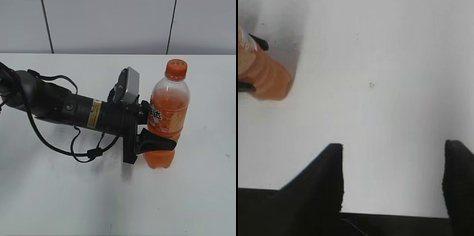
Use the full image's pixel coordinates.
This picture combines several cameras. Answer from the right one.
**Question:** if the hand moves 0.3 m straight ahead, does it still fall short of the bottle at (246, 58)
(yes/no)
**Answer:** No

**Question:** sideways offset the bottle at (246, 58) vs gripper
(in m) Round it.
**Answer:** left by 0.16

